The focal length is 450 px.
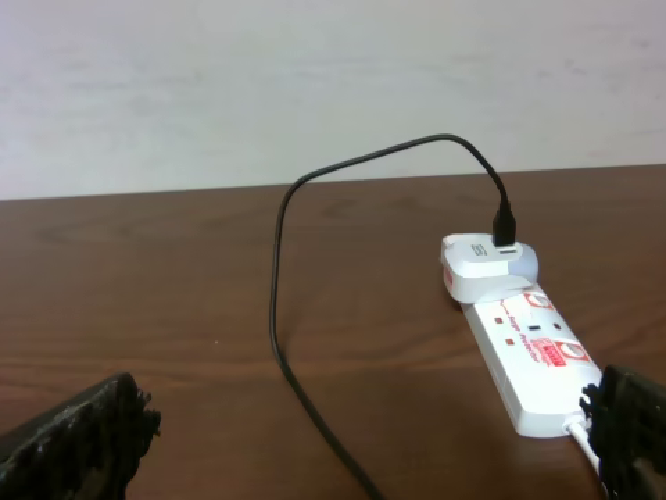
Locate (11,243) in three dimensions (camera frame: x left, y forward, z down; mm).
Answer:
(357, 519, -7)

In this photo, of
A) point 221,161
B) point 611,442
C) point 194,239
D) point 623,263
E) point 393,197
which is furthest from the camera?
point 221,161

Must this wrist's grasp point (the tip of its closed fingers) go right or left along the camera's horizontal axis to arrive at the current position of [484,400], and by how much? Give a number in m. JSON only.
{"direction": "right", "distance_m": 0.093}

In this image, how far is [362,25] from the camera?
0.518 meters

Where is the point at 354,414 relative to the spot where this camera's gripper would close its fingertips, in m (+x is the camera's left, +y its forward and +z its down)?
(-0.009, 0.192, 0.070)

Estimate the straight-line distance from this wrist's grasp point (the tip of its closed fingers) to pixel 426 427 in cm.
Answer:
20.0

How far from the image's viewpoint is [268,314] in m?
0.380

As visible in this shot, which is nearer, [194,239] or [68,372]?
[68,372]

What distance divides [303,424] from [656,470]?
0.231 m

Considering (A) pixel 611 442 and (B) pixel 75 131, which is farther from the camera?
(B) pixel 75 131

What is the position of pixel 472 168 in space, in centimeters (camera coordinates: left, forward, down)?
(-19.4, 61.5, -11.3)

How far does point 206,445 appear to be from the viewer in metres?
0.278

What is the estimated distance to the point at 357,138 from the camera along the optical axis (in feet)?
1.918

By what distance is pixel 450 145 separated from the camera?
599 mm

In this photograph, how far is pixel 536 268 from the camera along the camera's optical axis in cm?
32.6

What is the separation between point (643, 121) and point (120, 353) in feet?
2.222

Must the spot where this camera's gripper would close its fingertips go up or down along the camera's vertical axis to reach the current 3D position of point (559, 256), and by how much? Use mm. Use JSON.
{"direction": "up", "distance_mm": 28}

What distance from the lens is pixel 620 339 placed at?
325mm

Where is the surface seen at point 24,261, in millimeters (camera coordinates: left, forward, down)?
(320, 484, 12)

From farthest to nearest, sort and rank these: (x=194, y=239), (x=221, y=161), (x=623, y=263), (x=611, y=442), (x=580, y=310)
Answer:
1. (x=221, y=161)
2. (x=194, y=239)
3. (x=623, y=263)
4. (x=580, y=310)
5. (x=611, y=442)

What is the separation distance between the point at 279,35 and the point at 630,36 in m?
0.430

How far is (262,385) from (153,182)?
39.7 centimetres

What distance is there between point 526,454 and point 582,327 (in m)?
0.136

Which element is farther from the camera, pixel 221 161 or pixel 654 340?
pixel 221 161

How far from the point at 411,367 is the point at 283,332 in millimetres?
105

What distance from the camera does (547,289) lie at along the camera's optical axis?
384 mm

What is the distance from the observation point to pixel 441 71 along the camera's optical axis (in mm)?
546
